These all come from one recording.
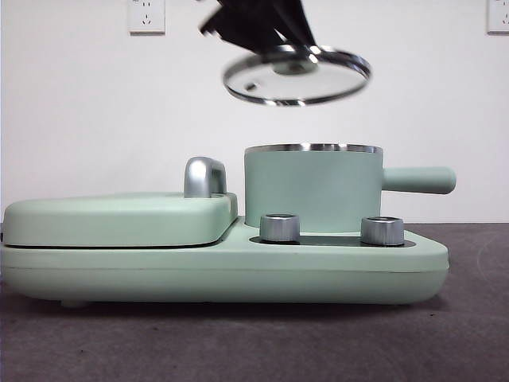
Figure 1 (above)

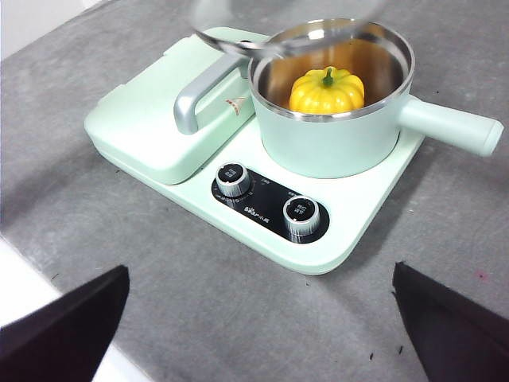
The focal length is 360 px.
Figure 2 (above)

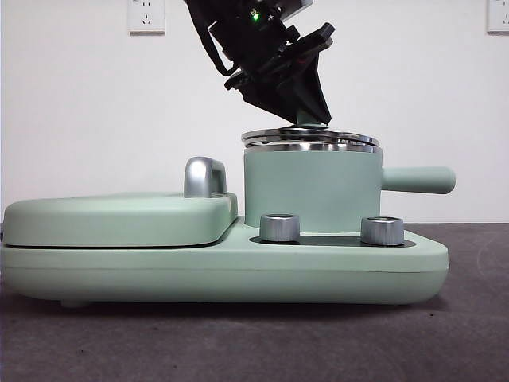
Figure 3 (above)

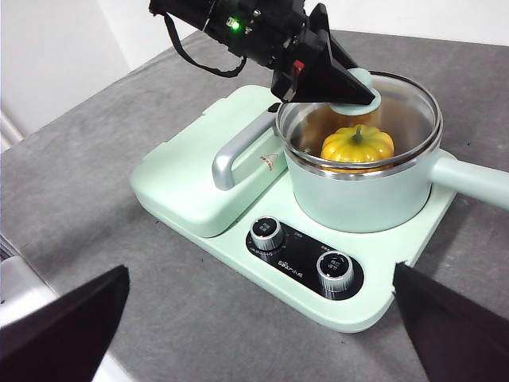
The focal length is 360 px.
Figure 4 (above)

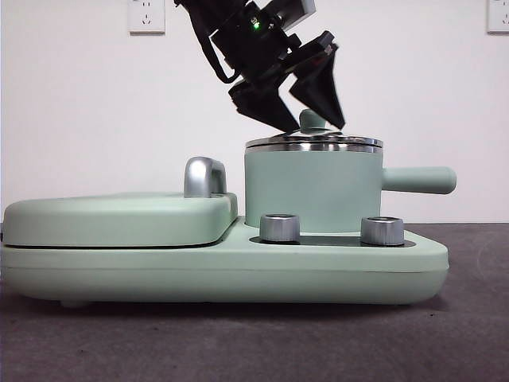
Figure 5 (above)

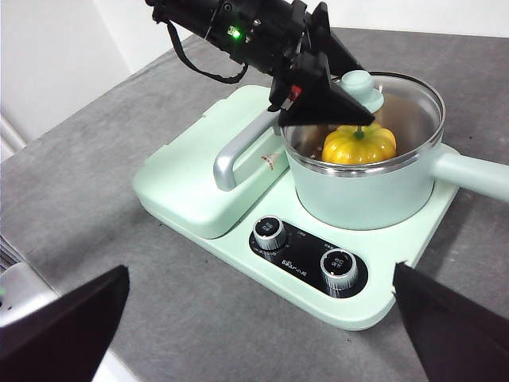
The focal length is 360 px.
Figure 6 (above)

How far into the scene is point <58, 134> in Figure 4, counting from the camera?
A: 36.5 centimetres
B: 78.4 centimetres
B: 78.4 centimetres

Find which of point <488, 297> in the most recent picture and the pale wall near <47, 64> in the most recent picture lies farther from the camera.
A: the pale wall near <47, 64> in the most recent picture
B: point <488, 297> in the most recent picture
A: the pale wall near <47, 64> in the most recent picture

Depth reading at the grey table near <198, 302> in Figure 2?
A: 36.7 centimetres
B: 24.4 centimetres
A: 36.7 centimetres

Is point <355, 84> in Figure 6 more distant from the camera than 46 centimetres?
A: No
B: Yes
A: No

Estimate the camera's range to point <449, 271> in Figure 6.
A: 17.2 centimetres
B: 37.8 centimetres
B: 37.8 centimetres

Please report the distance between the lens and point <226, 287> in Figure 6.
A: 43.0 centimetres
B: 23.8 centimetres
A: 43.0 centimetres

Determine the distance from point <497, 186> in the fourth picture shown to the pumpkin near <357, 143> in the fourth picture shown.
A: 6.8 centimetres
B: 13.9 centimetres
B: 13.9 centimetres

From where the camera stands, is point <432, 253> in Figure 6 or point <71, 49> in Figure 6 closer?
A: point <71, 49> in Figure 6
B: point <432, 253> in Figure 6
B: point <432, 253> in Figure 6

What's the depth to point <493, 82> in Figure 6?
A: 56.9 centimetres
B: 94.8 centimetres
A: 56.9 centimetres

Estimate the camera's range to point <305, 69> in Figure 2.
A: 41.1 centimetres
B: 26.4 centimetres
A: 41.1 centimetres

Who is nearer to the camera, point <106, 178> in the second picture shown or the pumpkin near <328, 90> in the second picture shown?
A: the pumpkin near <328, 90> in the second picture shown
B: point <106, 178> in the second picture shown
A: the pumpkin near <328, 90> in the second picture shown

